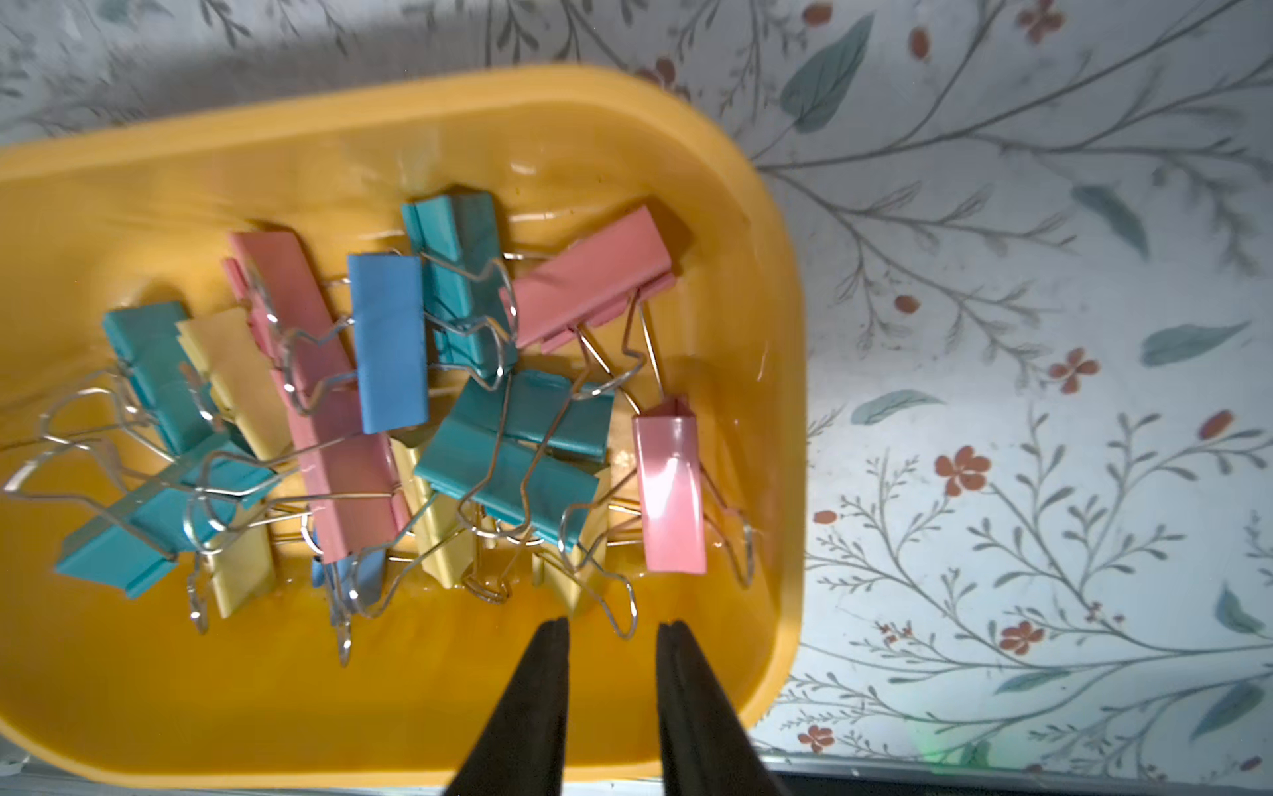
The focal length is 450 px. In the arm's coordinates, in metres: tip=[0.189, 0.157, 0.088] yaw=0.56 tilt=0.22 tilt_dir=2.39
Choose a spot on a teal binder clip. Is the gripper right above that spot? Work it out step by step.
Teal binder clip: at (143, 327)
Where the gripper would land: (631, 482)
Error right in the image ≈ -0.164 m
Error up in the image ≈ 0.053 m
Image right, in the arm's axes = (cos(yaw), sin(yaw)) = (cos(0.56), sin(0.56)) = (0.847, 0.531)
Image up, in the arm's axes = (-sin(yaw), cos(yaw)) = (-0.531, 0.847)
Move = error right · image right + error up · image up = -0.164 · (0.847, 0.531) + 0.053 · (-0.531, 0.847) = (-0.167, -0.042) m
Target = tip + move = (0.189, 0.157) + (-0.167, -0.042) = (0.022, 0.115) m
Distance to move = √((-0.167)² + (-0.042)²) = 0.172 m
Lined up (within 0.02 m)? 0.172 ≥ 0.02, so no
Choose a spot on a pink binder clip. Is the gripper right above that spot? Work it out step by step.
Pink binder clip: at (347, 468)
Where the gripper would land: (631, 482)
Error right in the image ≈ -0.097 m
Error up in the image ≈ 0.010 m
Image right, in the arm's axes = (cos(yaw), sin(yaw)) = (cos(0.56), sin(0.56)) = (0.847, 0.531)
Image up, in the arm's axes = (-sin(yaw), cos(yaw)) = (-0.531, 0.847)
Move = error right · image right + error up · image up = -0.097 · (0.847, 0.531) + 0.010 · (-0.531, 0.847) = (-0.087, -0.043) m
Target = tip + move = (0.189, 0.157) + (-0.087, -0.043) = (0.102, 0.114) m
Distance to move = √((-0.087)² + (-0.043)²) = 0.097 m
Lined up (within 0.02 m)? 0.097 ≥ 0.02, so no
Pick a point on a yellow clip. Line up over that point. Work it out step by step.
Yellow clip: at (214, 338)
Where the gripper would land: (631, 482)
Error right in the image ≈ -0.137 m
Error up in the image ≈ 0.051 m
Image right, in the arm's axes = (cos(yaw), sin(yaw)) = (cos(0.56), sin(0.56)) = (0.847, 0.531)
Image up, in the arm's axes = (-sin(yaw), cos(yaw)) = (-0.531, 0.847)
Move = error right · image right + error up · image up = -0.137 · (0.847, 0.531) + 0.051 · (-0.531, 0.847) = (-0.143, -0.030) m
Target = tip + move = (0.189, 0.157) + (-0.143, -0.030) = (0.046, 0.127) m
Distance to move = √((-0.143)² + (-0.030)²) = 0.146 m
Lined up to begin with (within 0.02 m)? 0.146 ≥ 0.02, so no
